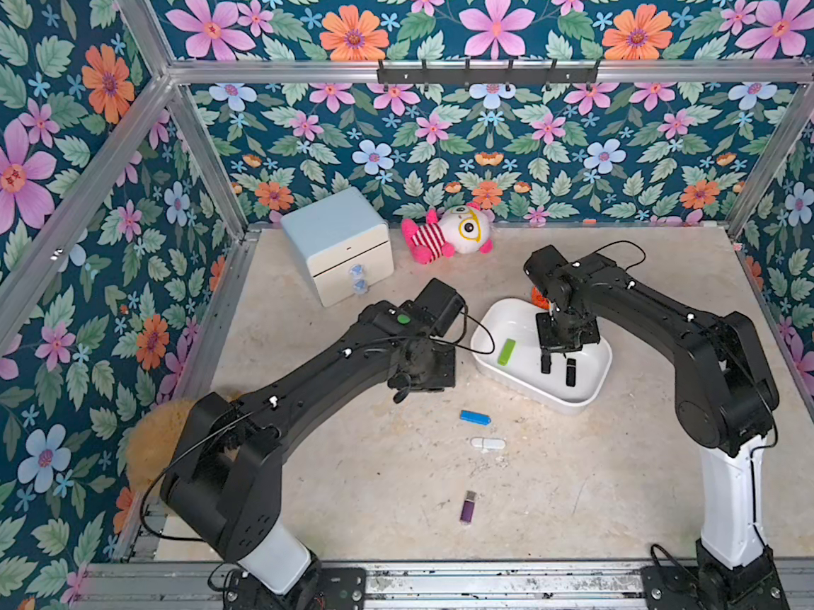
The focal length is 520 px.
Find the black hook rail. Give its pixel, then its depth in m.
(467, 76), 0.941 m
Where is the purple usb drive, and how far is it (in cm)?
(466, 513), 82.8 cm
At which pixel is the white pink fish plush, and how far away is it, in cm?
(451, 231), 111.9 cm
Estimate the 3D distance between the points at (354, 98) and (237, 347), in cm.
54.4
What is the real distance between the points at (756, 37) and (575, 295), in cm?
60.9
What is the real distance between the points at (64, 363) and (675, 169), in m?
1.184
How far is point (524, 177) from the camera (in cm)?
116.3
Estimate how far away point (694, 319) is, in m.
0.587
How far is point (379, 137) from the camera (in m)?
1.091
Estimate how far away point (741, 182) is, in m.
1.178
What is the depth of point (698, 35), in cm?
92.0
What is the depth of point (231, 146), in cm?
109.7
